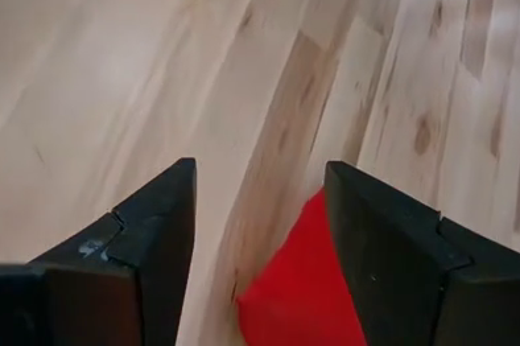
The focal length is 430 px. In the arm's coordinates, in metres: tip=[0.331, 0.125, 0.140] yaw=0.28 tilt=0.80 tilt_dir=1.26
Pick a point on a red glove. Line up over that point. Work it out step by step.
Red glove: pixel (310, 288)
Spot straight below the gripper: (118, 215)
Offset right in the image ~ 0.096 m
Offset up in the image ~ -0.038 m
Image right, in the arm's axes = (cos(yaw), sin(yaw)) = (cos(0.28), sin(0.28)) = (0.961, 0.276)
Image up, in the arm's axes = (-sin(yaw), cos(yaw)) = (-0.276, 0.961)
Move = offset right * image right + offset up * image up = 0.096 * (0.961, 0.276) + (-0.038) * (-0.276, 0.961) = (0.103, -0.010) m
New position = tip + move = (0.331, 0.125) + (0.103, -0.010) = (0.434, 0.115) m
Length of the move = sqrt(0.103**2 + (-0.010)**2) = 0.103 m
Lined up before the move (within 0.02 m)? 0.103 >= 0.02, so no
